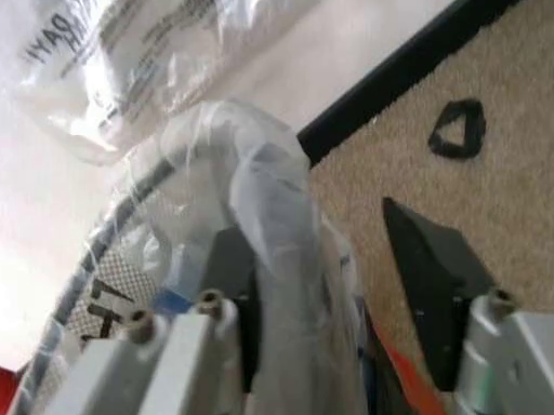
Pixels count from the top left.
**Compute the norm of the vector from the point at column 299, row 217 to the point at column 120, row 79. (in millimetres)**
316 millimetres

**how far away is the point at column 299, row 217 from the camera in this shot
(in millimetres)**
124 millimetres

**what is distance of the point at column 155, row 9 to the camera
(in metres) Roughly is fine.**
0.32 metres

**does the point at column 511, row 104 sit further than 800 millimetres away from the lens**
nope

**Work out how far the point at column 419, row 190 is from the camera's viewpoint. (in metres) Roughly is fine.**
0.41 metres

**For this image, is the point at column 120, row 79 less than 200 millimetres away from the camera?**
nope

